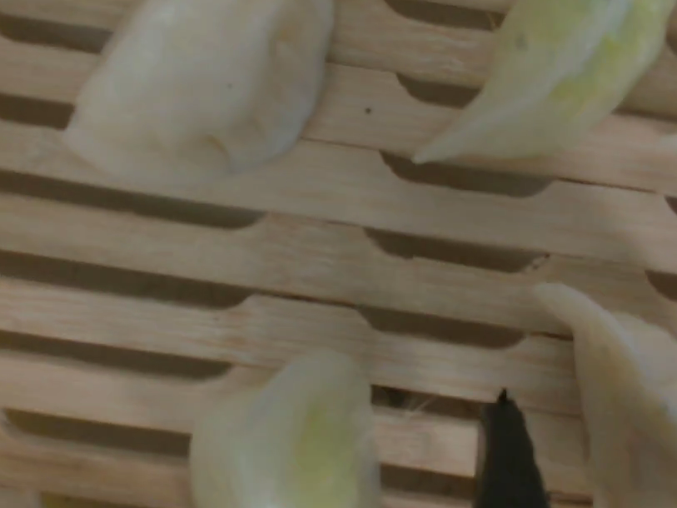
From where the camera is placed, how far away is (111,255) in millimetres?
134

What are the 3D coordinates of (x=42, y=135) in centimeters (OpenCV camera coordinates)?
(-5.1, -2.1, 13.3)

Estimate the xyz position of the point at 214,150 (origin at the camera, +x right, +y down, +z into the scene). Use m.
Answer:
(-0.021, -0.017, 0.127)

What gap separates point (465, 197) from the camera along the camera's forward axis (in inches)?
5.20

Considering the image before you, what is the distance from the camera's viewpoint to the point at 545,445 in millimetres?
134

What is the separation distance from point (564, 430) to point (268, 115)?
0.08 metres

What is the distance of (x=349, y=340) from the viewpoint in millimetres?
135

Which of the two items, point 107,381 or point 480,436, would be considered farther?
point 107,381

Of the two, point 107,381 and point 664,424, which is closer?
point 664,424

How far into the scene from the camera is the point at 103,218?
0.13m

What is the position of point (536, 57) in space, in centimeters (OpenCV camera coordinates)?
(3.1, -3.0, 11.8)

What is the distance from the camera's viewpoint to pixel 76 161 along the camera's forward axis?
0.13 meters

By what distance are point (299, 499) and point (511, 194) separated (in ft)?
0.21

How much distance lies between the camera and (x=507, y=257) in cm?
13.2

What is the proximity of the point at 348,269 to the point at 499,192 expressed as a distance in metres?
0.03

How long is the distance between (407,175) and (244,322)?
3.9 centimetres

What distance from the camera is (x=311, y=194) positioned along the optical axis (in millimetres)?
132

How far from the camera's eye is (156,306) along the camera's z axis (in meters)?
0.14

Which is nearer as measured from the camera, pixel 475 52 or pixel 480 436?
pixel 480 436

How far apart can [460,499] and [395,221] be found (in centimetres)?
5.2

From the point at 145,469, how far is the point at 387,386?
0.153 ft
